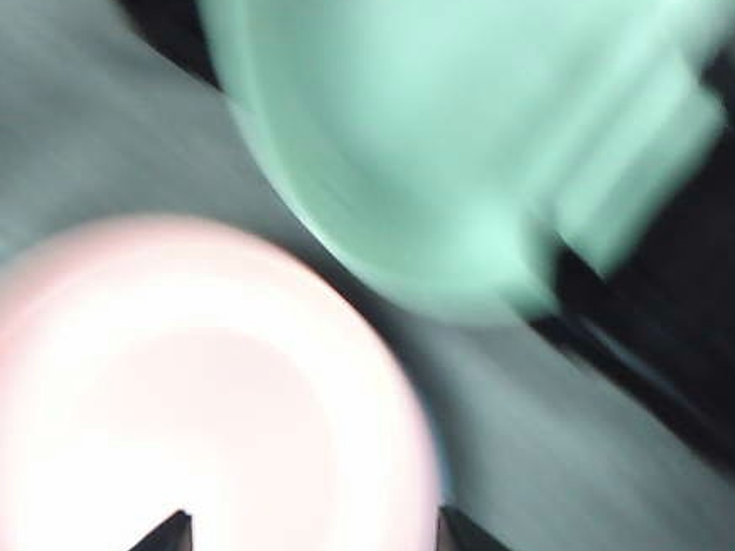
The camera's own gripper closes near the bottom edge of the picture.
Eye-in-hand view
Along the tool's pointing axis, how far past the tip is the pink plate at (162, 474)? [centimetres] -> About 16.7 centimetres along the axis.
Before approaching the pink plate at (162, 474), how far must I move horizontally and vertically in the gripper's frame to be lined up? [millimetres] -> Go 61 millimetres to the left and 87 millimetres down.
